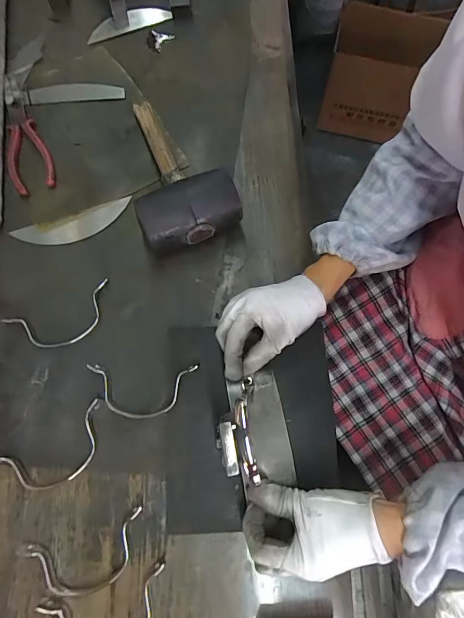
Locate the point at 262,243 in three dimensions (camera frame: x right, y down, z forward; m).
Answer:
(0.041, -0.088, 0.469)

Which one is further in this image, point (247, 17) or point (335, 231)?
point (247, 17)

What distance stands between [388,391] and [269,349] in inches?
7.28

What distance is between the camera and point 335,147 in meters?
1.29

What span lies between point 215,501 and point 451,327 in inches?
12.40

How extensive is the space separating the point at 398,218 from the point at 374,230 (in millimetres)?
29

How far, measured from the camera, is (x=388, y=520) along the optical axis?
0.31 meters

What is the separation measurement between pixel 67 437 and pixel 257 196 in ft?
1.19

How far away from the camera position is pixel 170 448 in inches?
16.10

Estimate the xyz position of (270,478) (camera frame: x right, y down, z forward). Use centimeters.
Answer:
(3.9, 15.8, 36.1)

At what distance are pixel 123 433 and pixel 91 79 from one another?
19.05 inches

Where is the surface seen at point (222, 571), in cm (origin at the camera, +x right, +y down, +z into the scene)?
(-0.8, 25.7, 38.5)

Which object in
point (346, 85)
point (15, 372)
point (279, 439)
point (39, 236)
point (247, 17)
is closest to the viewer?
point (279, 439)

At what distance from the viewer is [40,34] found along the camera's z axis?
0.55m

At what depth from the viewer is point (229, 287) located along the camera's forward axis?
1.499 ft

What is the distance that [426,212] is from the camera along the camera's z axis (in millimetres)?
389

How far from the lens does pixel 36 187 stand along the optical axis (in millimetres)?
478

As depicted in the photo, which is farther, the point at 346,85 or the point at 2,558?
the point at 346,85

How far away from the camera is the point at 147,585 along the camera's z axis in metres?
0.38

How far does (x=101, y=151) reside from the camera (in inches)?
19.59

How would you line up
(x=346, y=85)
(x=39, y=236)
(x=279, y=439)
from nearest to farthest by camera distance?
(x=279, y=439), (x=39, y=236), (x=346, y=85)

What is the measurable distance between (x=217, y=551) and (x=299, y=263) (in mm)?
326

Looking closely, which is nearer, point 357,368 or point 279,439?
point 279,439
